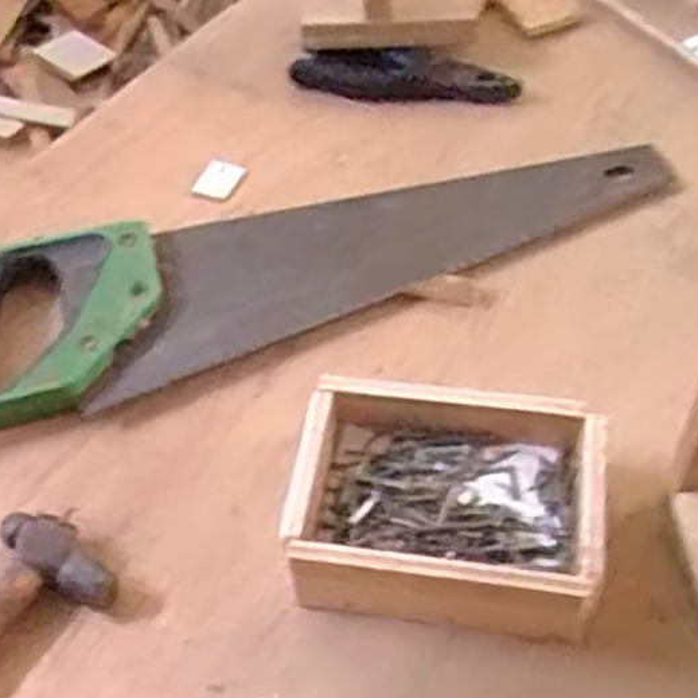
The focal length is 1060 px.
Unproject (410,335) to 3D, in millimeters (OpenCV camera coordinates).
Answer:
(32, -7, 547)

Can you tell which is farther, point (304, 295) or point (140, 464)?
point (304, 295)

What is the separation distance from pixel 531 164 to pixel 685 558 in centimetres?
26.5

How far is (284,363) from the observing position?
1.738 ft

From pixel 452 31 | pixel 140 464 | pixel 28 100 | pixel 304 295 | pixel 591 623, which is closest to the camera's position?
pixel 591 623

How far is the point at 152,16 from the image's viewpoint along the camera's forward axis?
2.014 metres

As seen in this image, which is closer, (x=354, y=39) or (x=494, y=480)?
(x=494, y=480)

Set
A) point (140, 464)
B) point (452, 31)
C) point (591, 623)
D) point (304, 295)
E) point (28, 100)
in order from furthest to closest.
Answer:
point (28, 100) > point (452, 31) > point (304, 295) > point (140, 464) > point (591, 623)

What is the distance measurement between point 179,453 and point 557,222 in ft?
0.795

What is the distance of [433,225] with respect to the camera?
59.0 cm

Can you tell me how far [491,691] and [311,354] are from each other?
0.189 m

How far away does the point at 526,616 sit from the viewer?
0.437 m

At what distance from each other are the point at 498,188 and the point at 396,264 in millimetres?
81

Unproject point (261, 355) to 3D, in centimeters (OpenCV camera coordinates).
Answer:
(-4.4, 0.3, 53.1)

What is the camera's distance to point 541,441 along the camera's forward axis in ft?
1.539

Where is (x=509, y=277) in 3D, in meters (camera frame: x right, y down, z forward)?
(0.085, -0.038, 0.562)

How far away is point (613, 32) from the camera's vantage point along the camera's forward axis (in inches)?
26.63

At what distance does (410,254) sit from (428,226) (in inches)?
0.96

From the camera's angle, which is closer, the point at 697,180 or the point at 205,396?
the point at 205,396

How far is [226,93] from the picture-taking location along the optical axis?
26.90 inches

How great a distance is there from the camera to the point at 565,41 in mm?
665

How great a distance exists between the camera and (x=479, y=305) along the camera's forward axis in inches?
21.94

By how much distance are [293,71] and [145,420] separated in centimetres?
27.4
